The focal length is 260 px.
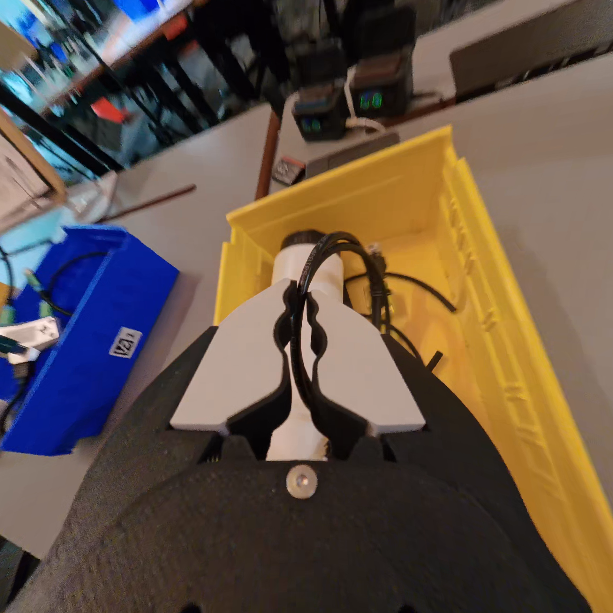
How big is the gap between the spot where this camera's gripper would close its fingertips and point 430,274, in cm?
17.6

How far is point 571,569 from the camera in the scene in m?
0.13

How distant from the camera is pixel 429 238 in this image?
0.905 ft

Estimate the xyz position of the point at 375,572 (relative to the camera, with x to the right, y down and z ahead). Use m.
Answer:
(0.011, 0.041, 0.040)

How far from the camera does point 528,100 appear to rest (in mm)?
291

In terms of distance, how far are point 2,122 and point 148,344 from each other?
1.608ft

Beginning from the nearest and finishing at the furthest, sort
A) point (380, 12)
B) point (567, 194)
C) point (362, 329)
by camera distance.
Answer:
point (362, 329) → point (567, 194) → point (380, 12)

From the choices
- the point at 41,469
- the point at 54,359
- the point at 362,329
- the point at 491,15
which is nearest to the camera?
the point at 362,329

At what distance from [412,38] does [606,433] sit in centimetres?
45.6

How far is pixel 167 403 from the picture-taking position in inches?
2.72

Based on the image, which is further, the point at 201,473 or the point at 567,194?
the point at 567,194

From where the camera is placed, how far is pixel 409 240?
28.5 cm

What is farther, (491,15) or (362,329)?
(491,15)

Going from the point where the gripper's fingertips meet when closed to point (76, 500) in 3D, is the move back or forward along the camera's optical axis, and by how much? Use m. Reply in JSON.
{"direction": "back", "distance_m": 0.093}

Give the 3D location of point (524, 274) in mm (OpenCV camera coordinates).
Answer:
(197, -29, 232)

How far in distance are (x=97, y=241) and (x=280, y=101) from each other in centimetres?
186.0

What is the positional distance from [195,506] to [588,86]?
18.43 inches

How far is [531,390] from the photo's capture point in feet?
0.45

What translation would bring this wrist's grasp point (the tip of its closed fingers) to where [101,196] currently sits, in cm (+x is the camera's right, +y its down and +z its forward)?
(-53.8, -27.9, 53.3)

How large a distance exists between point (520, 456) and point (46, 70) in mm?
3111

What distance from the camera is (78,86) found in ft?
4.75

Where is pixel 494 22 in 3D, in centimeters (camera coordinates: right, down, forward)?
(25.8, -39.0, 35.3)

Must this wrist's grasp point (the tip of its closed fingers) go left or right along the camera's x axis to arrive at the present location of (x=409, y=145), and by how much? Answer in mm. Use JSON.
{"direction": "right", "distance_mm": 83}

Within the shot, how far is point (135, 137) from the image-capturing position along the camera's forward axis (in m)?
2.77

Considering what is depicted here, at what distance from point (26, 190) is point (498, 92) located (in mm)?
828

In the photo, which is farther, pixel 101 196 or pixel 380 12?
pixel 101 196

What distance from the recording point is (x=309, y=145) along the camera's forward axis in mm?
419
